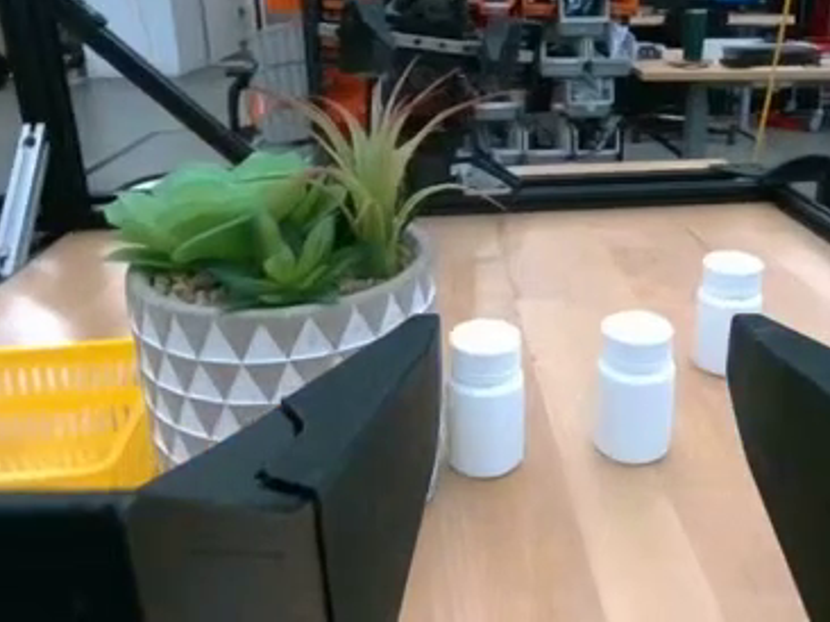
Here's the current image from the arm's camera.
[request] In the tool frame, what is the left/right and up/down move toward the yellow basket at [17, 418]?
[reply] left: 26.3 cm; down: 17.1 cm
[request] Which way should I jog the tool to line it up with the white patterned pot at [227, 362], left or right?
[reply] left
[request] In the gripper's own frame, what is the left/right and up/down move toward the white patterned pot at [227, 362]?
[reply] left: 12.2 cm; down: 9.8 cm
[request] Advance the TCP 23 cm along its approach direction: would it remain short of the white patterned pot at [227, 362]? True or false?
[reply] false
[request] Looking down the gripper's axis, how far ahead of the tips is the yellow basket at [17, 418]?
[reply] 21.6 cm
